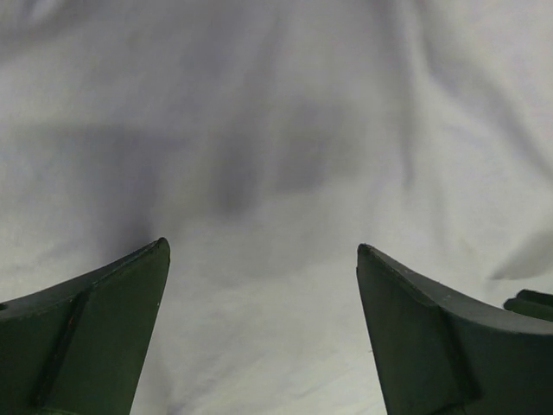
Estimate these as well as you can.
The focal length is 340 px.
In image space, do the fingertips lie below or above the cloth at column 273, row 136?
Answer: below
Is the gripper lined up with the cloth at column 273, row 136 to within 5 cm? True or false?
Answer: true
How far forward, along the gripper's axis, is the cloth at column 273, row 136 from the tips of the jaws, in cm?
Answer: 5.2 cm
